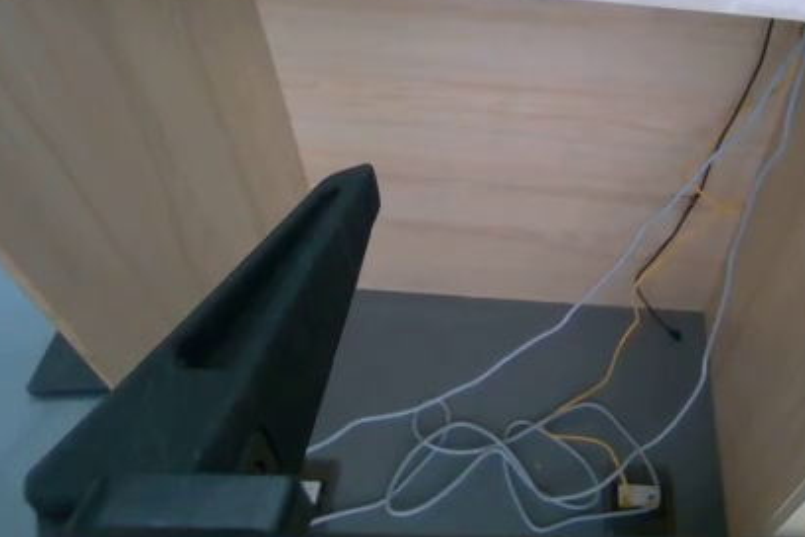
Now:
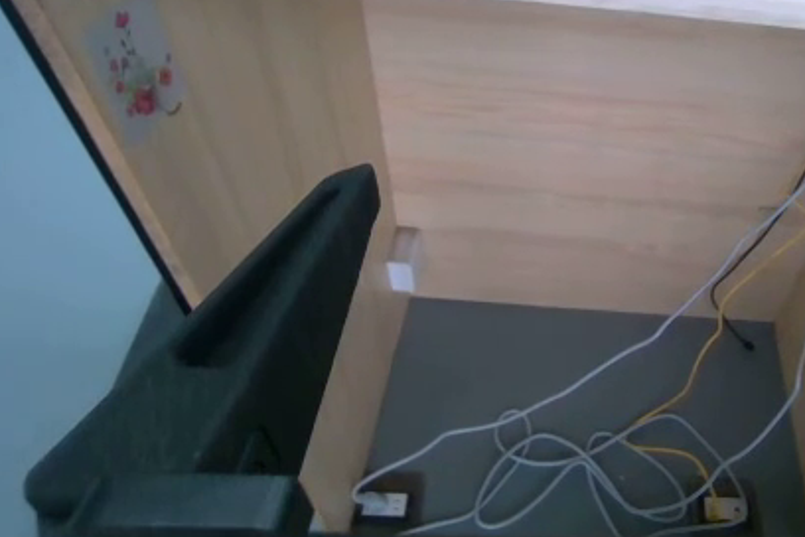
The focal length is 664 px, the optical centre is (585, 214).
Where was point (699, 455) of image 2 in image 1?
[614, 442]
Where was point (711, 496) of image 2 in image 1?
[623, 483]
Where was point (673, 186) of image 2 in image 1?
[583, 174]
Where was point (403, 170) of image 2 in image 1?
[317, 161]
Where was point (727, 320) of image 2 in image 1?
[652, 310]
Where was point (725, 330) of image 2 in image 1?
[647, 319]
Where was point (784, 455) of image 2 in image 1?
[698, 441]
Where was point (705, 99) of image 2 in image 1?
[602, 86]
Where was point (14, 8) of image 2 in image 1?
out of view
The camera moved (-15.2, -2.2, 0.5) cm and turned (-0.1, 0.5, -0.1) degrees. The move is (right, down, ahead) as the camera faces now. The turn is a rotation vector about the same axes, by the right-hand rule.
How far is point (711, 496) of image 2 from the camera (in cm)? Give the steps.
Same point in image 1: (623, 483)
Lens distortion: small
With the camera's turn undone = (623, 483) rotated by (0.1, -0.5, 0.1) degrees = (617, 482)
Shift in x = 617 - 711 = -94 px
Pixels from centre = 617 - 585 = 32 px
Depth = (focal length · move right - pixels from centre · move ahead) / shift = (664 · (-15.2) - 32 · 0.5) / (-94) = (-10092.8 - 16) / (-94) = -10108.8 / (-94) = 107.5 cm
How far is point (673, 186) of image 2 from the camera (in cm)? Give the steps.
Same point in image 1: (583, 174)
Lens distortion: small
With the camera's turn undone = (583, 174) rotated by (0.1, -0.5, 0.1) degrees = (577, 173)
Shift in x = 577 - 673 = -96 px
Pixels from centre = 577 - 585 = -8 px
Depth = (focal length · move right - pixels from centre · move ahead) / shift = (664 · (-15.2) - (-8) · 0.5) / (-96) = (-10092.8 - (-4)) / (-96) = -10088.8 / (-96) = 105.1 cm
